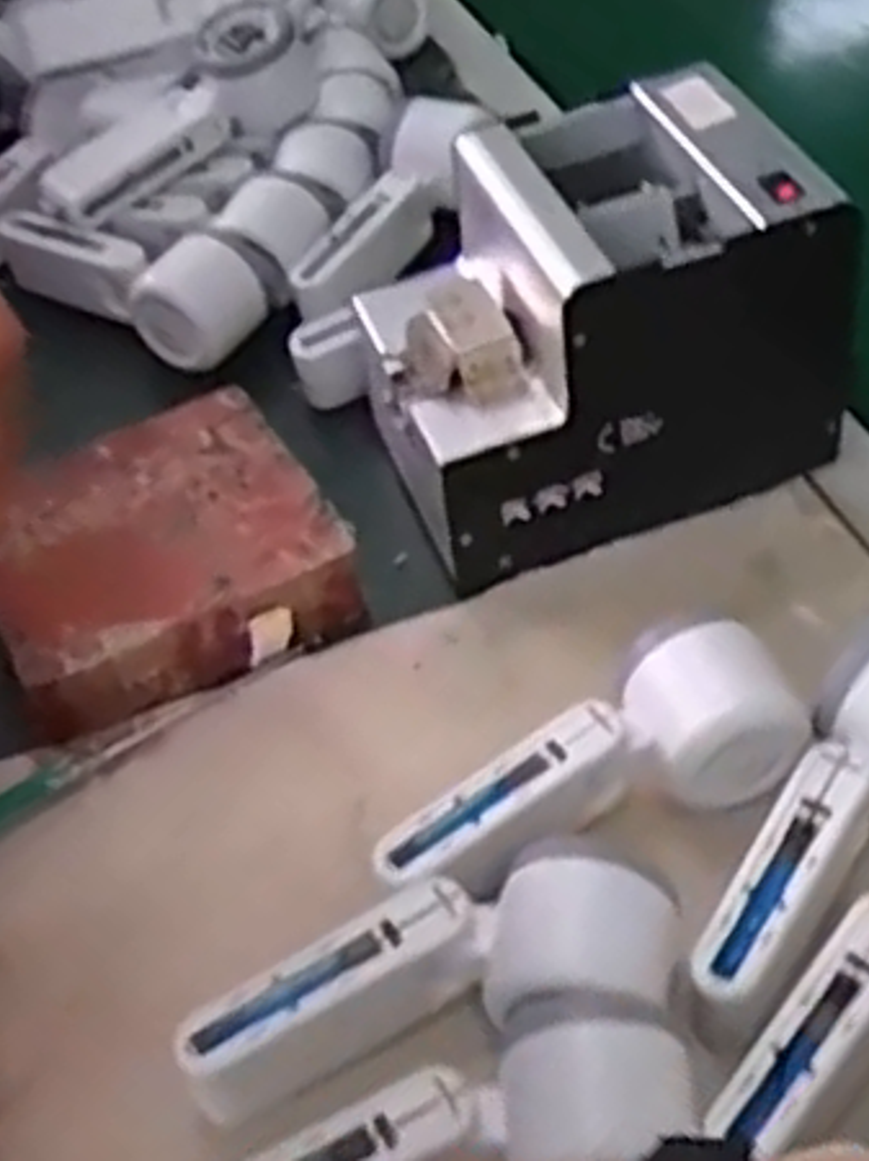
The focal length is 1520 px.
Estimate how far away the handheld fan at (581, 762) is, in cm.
55.8
